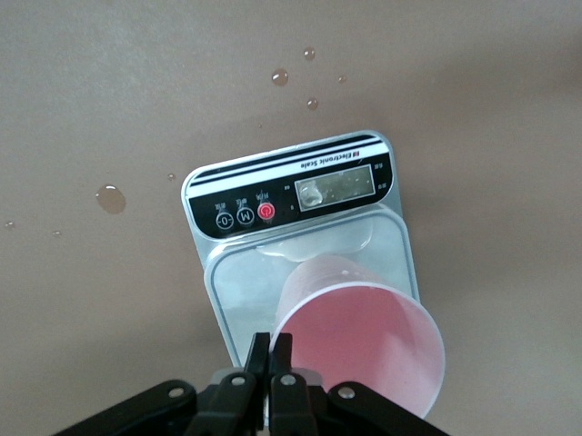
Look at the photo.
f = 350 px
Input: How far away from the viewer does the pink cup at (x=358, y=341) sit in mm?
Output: 211 mm
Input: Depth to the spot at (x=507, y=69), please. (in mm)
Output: 265 mm
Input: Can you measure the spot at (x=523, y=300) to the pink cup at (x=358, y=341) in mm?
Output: 199 mm
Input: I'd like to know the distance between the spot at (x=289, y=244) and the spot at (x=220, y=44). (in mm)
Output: 144 mm
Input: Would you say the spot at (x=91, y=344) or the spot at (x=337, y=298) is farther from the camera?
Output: the spot at (x=91, y=344)
